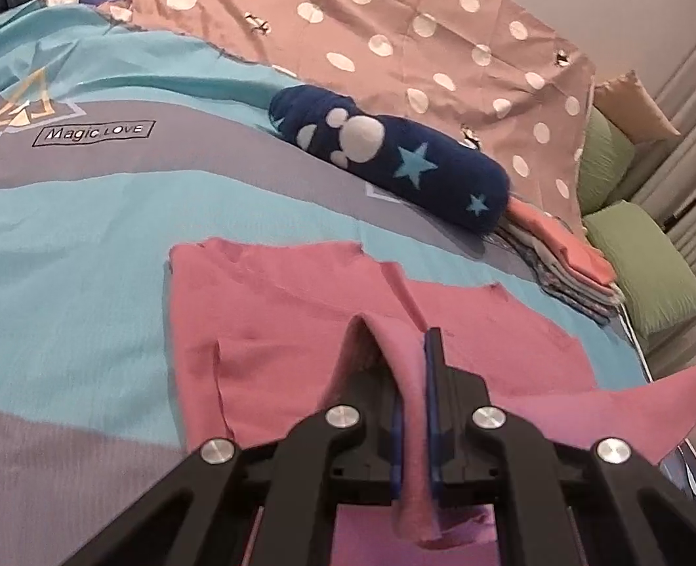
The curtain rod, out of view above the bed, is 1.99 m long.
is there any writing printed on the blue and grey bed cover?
Yes, there is printed writing on the bed cover.
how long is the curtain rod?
The curtain rod is 1.99 m long.
Along the viewing direction, how far away is the navy star-patterned roll at (391, 160)? Measure in centimetres. Answer in a sentence.
The navy star-patterned roll at (391, 160) lies at roughly 48.5 cm from the camera.
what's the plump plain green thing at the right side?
a green pillow
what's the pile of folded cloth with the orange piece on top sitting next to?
It's next to the end of the navy roll with the stars.
